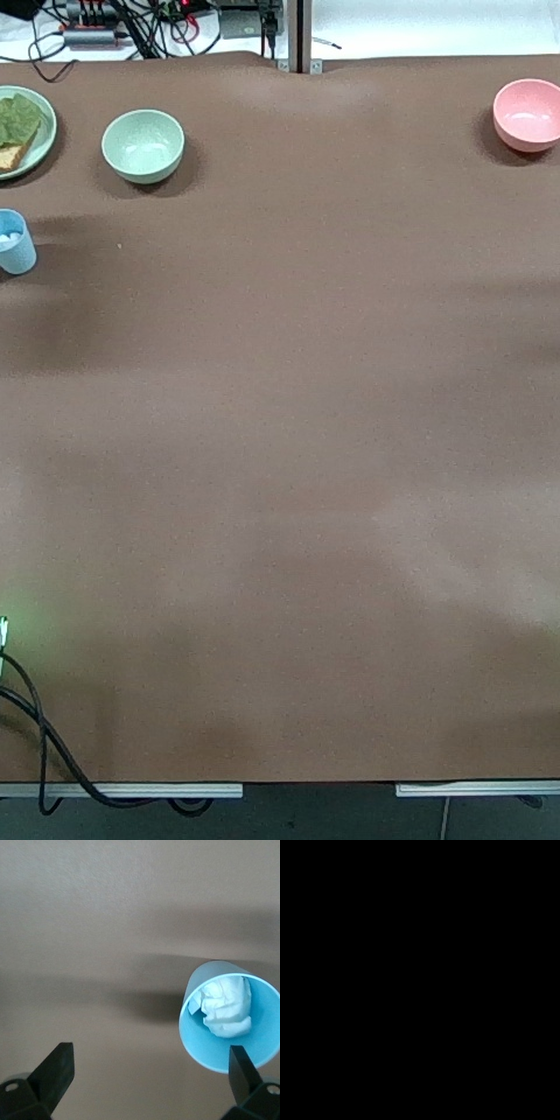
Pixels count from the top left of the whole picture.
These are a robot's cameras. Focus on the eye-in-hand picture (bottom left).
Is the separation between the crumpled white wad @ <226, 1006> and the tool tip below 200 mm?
yes
